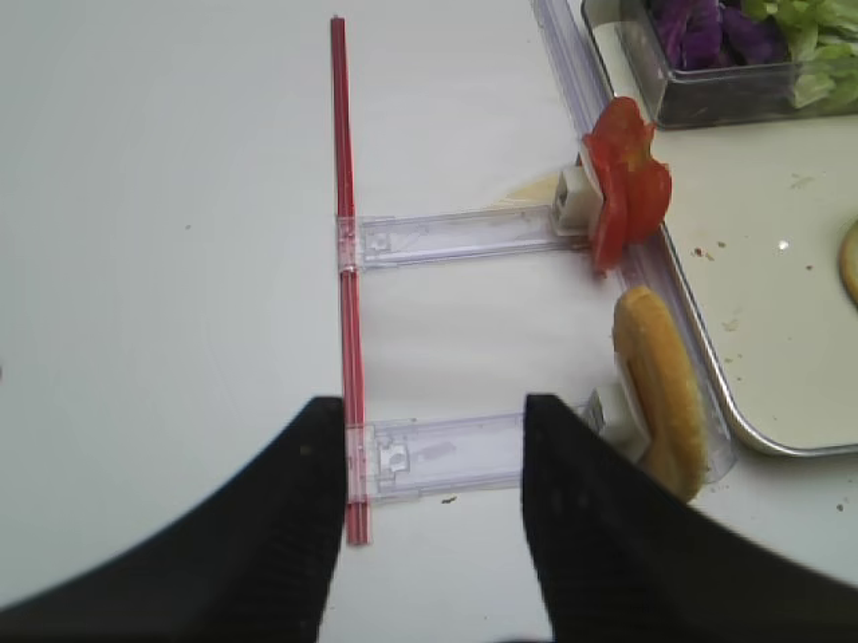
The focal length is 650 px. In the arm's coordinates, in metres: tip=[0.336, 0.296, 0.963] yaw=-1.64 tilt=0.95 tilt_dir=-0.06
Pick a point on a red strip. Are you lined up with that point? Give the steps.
Red strip: at (350, 298)
Going straight down, the gripper lands at: (433, 606)
Offset right in the image ≈ -0.047 m
Offset up in the image ≈ 0.163 m
Image right, in the arm's axes = (cos(yaw), sin(yaw)) = (cos(-1.64), sin(-1.64)) = (-0.069, -0.998)
Image up, in the arm's axes = (-sin(yaw), cos(yaw)) = (0.998, -0.069)
Move = offset right · image right + offset up · image up = -0.047 · (-0.069, -0.998) + 0.163 · (0.998, -0.069) = (0.166, 0.036) m
Goal = tip + move = (0.336, 0.296) + (0.166, 0.036) = (0.502, 0.332) m
Distance to move = √(0.166² + 0.036²) = 0.170 m
Lined up (within 0.02 m)? 0.170 ≥ 0.02, so no
